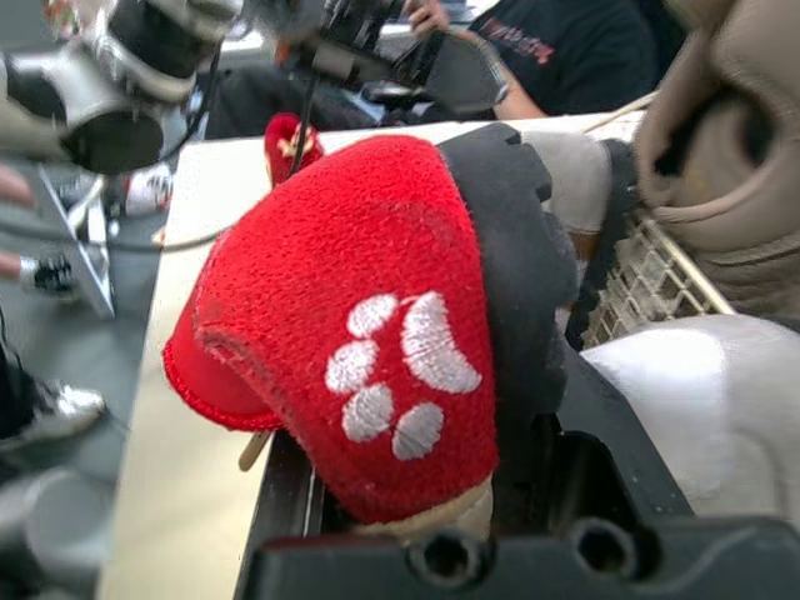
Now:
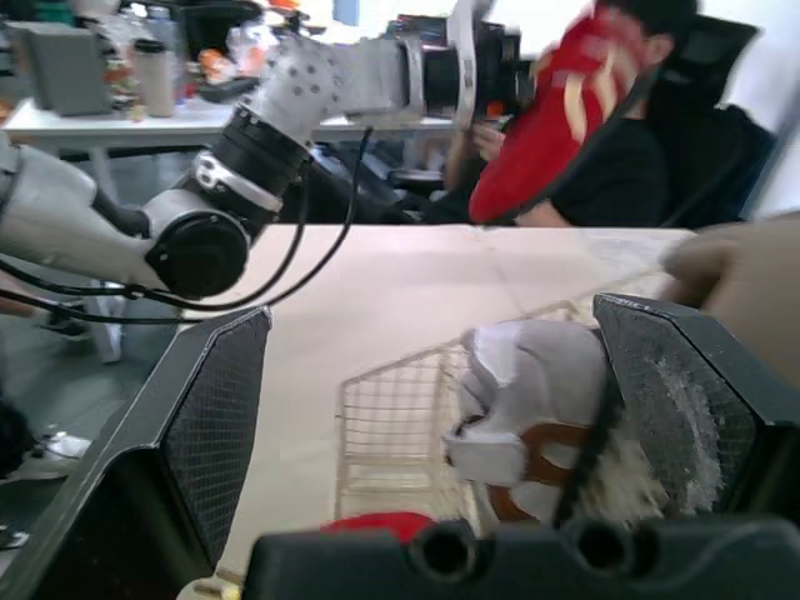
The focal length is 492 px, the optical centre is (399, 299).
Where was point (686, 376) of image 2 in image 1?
on the gripper
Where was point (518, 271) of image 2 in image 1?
hidden
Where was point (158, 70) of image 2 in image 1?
out of view
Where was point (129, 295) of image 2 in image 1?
moved
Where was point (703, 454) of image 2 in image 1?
on the gripper
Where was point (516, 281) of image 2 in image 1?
hidden
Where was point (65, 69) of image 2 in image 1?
out of view
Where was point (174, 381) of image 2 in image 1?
on the gripper
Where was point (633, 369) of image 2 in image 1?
on the gripper
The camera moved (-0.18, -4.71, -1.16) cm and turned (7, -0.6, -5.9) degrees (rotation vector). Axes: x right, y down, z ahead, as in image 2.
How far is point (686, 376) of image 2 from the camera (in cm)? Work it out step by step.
Match in image 1: it moves with the camera, so can't triangulate
Estimated depth: about 7.1 cm
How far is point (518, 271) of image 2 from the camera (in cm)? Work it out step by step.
Match in image 1: hidden, so can't triangulate
Estimated depth: about 68.9 cm
